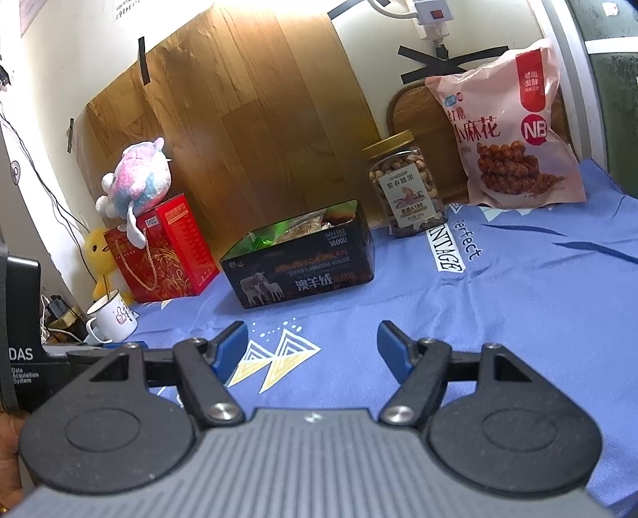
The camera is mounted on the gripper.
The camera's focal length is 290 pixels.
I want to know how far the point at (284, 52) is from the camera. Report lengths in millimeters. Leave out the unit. 436
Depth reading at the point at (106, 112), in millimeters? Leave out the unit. 539
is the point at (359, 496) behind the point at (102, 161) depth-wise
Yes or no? No
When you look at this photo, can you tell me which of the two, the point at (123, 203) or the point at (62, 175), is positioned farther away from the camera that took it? point at (62, 175)
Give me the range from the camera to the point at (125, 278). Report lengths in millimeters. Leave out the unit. 601
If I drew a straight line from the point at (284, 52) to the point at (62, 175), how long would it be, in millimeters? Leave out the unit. 767
